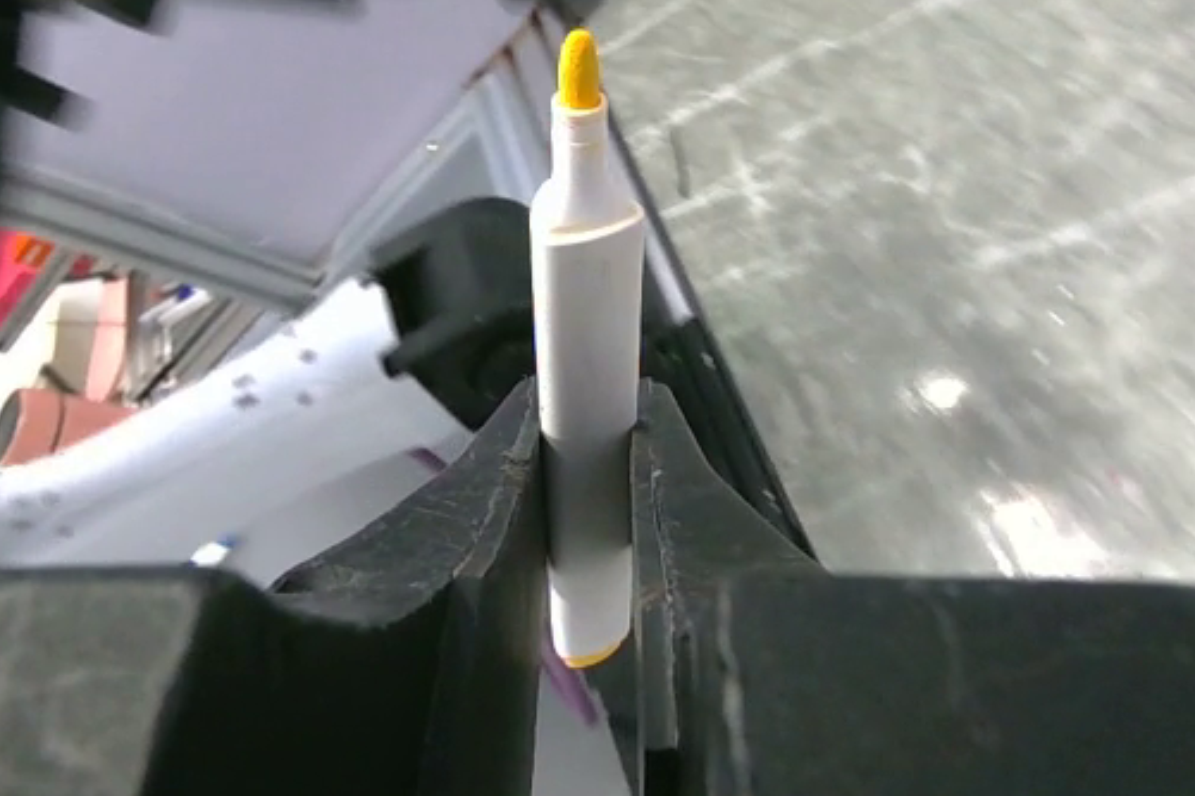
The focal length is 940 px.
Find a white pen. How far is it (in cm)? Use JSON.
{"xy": [585, 220], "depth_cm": 10.2}
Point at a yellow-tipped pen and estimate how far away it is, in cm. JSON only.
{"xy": [578, 79], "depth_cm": 9.3}
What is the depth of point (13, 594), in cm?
3.4
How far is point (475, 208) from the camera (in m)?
0.385
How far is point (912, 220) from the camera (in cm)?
40.3
